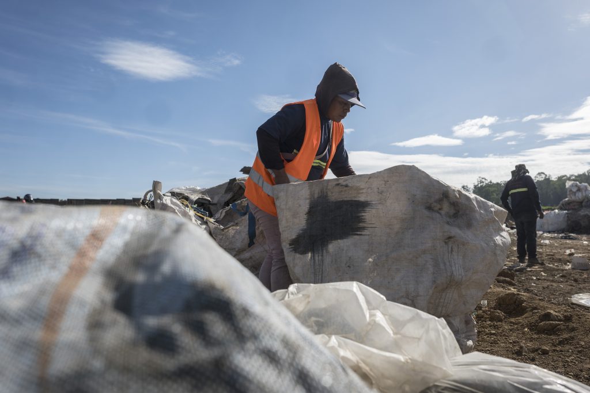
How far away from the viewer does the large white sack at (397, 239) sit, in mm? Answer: The depth is 3485 mm.
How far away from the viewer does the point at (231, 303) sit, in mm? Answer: The depth is 1825 mm.
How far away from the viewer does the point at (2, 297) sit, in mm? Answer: The depth is 1785 mm.
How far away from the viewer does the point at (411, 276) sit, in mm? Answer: The depth is 3411 mm.
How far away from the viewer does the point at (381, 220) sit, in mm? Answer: The depth is 3515 mm.
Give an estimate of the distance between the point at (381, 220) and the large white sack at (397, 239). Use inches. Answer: They're about 5.5 in apart.
